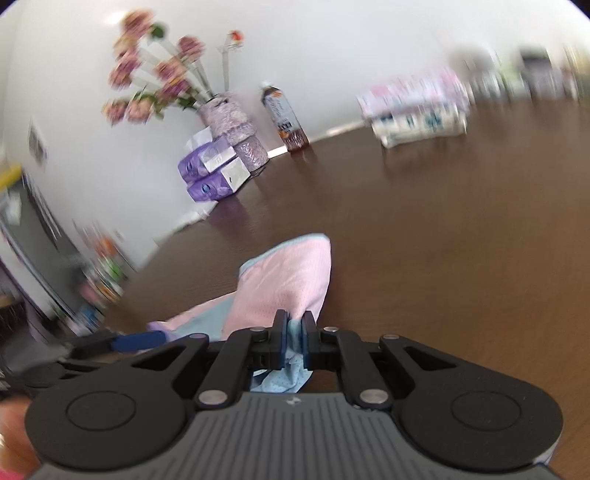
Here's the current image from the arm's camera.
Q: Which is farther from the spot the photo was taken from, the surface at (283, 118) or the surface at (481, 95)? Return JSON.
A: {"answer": "surface at (283, 118)"}
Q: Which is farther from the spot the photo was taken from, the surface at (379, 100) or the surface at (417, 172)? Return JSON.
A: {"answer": "surface at (379, 100)"}
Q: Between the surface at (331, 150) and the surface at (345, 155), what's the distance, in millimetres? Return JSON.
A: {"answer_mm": 84}
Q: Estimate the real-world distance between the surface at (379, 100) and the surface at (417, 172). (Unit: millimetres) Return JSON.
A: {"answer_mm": 165}
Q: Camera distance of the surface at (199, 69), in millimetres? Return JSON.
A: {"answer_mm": 562}
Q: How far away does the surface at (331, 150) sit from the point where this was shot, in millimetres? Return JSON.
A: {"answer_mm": 575}
